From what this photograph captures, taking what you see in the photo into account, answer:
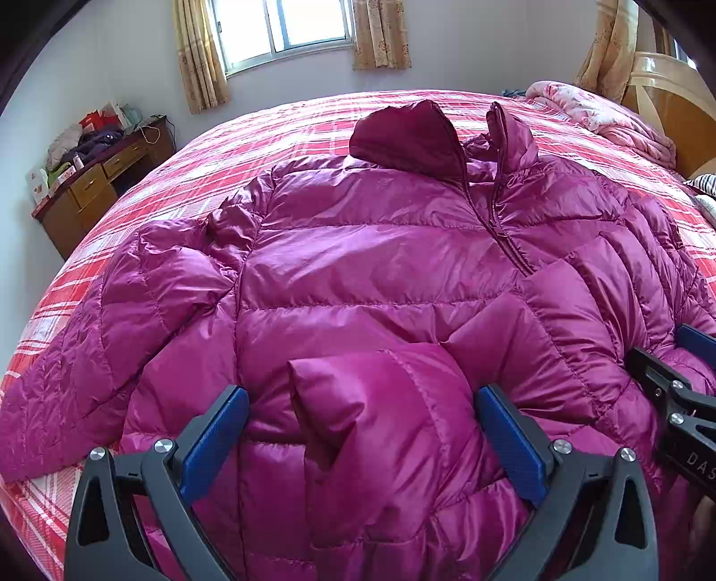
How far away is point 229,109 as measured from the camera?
1423 mm

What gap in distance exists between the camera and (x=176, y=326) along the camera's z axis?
11.4 cm

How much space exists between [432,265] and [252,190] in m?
0.15

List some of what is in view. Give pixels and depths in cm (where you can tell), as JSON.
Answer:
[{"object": "red plaid bed", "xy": [250, 147], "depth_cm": 41.4}, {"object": "wooden desk", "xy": [99, 183]}, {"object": "large magenta puffer jacket", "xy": [366, 267], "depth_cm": 12.8}]

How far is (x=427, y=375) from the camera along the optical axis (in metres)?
0.09

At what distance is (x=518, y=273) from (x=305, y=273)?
0.11 m

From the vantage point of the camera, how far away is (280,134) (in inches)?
17.33

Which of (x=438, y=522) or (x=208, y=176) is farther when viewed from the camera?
(x=208, y=176)

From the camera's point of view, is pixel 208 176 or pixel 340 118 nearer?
pixel 208 176

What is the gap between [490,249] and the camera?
0.473 ft

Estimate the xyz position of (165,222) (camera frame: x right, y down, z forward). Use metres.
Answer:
(-0.145, -0.063, 0.160)

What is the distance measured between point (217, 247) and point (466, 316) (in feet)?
0.50

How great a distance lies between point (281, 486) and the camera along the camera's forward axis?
7.8 cm

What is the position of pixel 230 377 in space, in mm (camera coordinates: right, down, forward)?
(-53, 29, 100)

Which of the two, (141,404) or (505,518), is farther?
(141,404)

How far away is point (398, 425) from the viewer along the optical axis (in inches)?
2.85

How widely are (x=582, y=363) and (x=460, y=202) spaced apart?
13.0 cm

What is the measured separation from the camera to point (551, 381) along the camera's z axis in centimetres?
8.3
